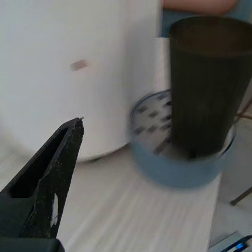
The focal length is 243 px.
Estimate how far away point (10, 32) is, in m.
0.186
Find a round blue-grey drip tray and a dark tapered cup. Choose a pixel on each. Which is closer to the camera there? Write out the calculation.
Round blue-grey drip tray: pixel (166, 173), depth ≈ 27.3 cm
Dark tapered cup: pixel (211, 85), depth ≈ 19.2 cm
Depths: 19.2 < 27.3
Closer to the camera: dark tapered cup
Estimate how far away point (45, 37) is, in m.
0.190
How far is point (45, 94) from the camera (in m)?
0.230
